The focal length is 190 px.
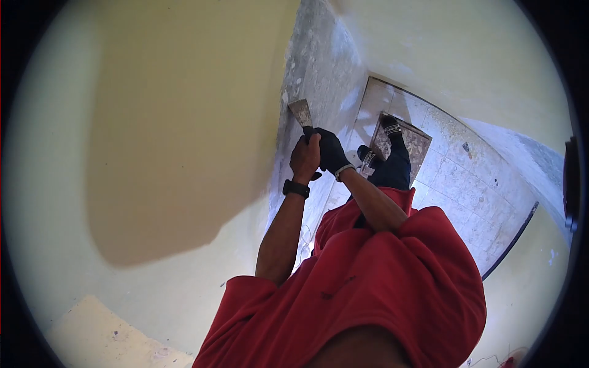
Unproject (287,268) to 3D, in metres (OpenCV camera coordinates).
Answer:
(-0.007, 0.170, 0.353)

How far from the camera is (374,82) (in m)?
1.499

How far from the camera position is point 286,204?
1.294 feet

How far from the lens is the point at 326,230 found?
1.713ft

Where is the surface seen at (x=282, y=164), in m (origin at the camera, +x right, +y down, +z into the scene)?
(-0.024, -0.058, 0.546)

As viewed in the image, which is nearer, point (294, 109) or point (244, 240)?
point (294, 109)

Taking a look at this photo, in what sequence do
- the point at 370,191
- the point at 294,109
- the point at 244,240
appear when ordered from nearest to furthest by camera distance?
the point at 370,191
the point at 294,109
the point at 244,240

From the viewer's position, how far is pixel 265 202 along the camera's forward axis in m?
0.551

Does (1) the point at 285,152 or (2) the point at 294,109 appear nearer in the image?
(2) the point at 294,109

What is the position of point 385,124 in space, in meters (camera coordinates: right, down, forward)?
(0.587, -0.375, 1.020)

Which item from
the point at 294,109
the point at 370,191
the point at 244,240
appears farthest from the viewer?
the point at 244,240

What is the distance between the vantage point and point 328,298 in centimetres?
22.7

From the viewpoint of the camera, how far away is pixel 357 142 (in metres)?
1.897

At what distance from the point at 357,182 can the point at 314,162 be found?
0.344 ft

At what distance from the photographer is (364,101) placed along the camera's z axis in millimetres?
1645

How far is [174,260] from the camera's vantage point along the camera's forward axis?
310 millimetres

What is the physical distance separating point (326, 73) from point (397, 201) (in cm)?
46.3

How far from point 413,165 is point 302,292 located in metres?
1.153

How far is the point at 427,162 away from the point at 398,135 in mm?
932

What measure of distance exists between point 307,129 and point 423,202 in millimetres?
1966

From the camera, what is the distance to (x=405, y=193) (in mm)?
474

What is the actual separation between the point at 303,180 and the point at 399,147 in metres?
0.821
